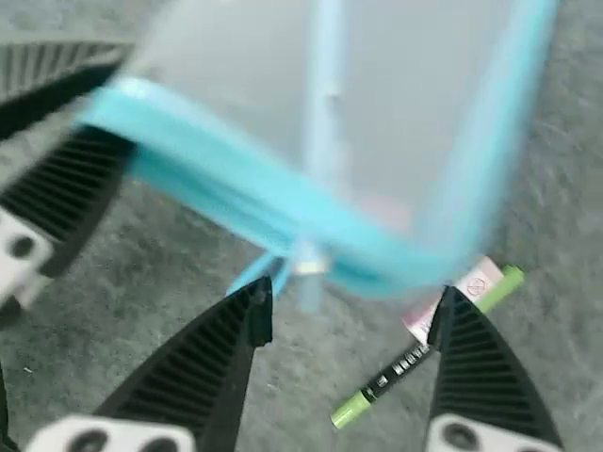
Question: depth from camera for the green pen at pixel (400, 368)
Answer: Roughly 25.5cm.

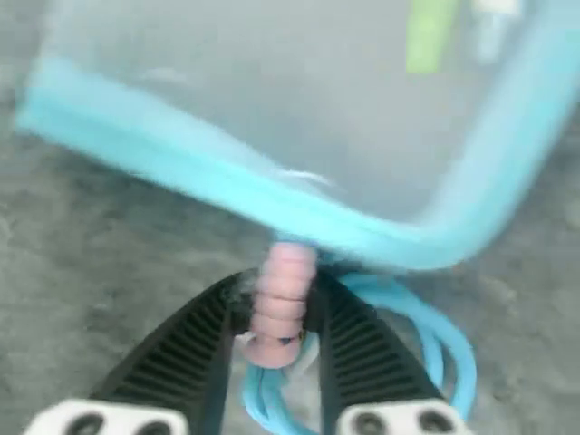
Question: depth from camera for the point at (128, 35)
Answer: Roughly 12.1cm.

